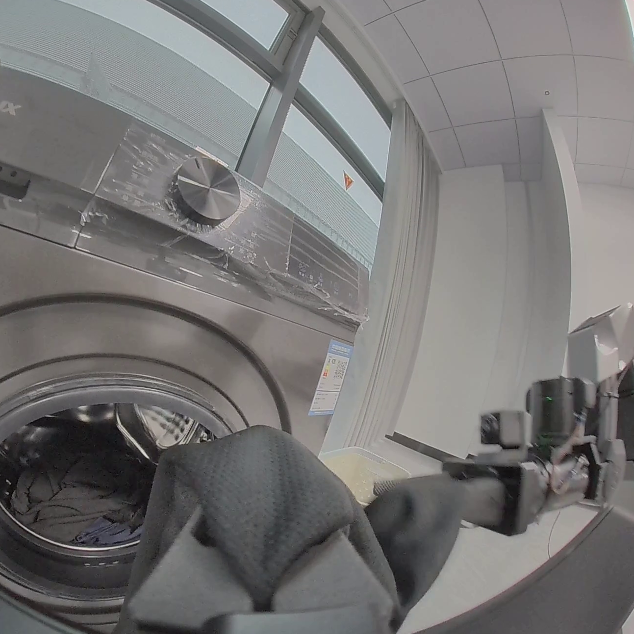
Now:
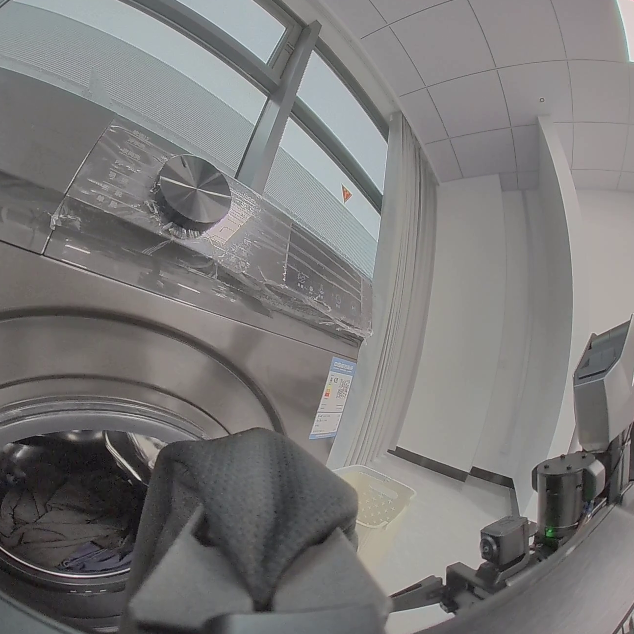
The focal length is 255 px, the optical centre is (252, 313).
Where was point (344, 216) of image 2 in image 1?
[346, 202]
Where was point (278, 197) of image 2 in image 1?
[281, 182]
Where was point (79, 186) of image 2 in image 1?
[105, 186]
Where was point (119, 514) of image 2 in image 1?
[130, 489]
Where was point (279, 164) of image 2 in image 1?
[282, 150]
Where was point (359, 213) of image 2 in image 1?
[361, 199]
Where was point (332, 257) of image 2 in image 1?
[331, 247]
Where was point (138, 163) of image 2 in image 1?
[156, 164]
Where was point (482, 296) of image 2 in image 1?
[482, 285]
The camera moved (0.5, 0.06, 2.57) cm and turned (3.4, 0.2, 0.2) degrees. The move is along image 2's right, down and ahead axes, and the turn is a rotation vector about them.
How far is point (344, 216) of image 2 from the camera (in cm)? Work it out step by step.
Match in image 1: (346, 202)
Lens distortion: too large to triangulate
Estimated depth ~ 153.2 cm
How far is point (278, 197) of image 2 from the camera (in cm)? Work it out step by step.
Match in image 1: (281, 182)
Lens distortion: too large to triangulate
Estimated depth ~ 115.7 cm
